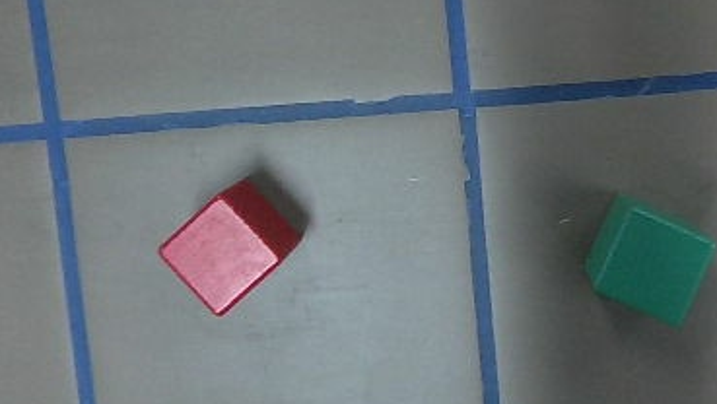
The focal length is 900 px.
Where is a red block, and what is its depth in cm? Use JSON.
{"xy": [238, 237], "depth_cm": 47.4}
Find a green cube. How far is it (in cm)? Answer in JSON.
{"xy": [648, 263], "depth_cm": 46.8}
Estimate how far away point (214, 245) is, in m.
0.47
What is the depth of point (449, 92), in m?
0.51
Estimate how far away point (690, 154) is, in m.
0.51
